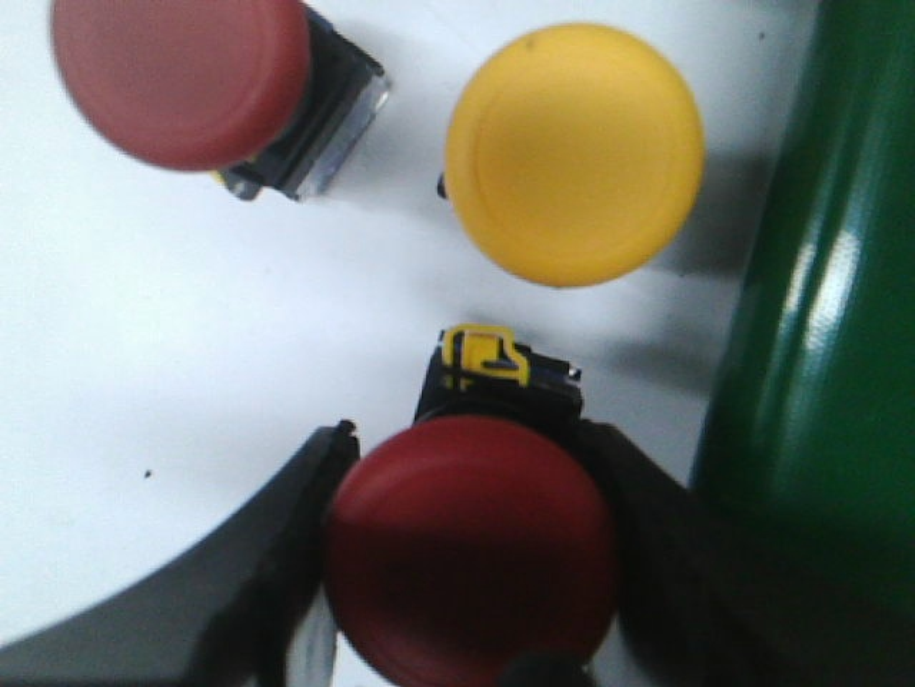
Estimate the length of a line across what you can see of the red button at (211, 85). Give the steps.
Physical size: about 3.5 cm
Endpoints: (66, 85), (305, 85)
Size in pixels = 305 - 66 = 239 px
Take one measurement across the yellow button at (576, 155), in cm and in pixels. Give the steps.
Physical size: about 3.8 cm
Endpoints: (446, 155), (702, 155)
Size in pixels = 702 - 446 = 256 px
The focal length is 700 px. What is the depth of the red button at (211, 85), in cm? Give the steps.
Distance from the camera = focal length * physical size / size in pixels = 700 * 3.5 / 239 = 10.3 cm
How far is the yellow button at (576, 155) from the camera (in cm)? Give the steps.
Distance from the camera = focal length * physical size / size in pixels = 700 * 3.8 / 256 = 10.4 cm
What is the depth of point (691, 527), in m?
0.086
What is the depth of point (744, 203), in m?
0.177
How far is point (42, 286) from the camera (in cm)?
19.0
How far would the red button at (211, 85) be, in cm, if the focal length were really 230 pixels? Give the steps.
Distance from the camera = focal length * physical size / size in pixels = 230 * 3.5 / 239 = 3.4 cm
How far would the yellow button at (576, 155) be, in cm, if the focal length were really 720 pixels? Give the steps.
Distance from the camera = focal length * physical size / size in pixels = 720 * 3.8 / 256 = 10.7 cm
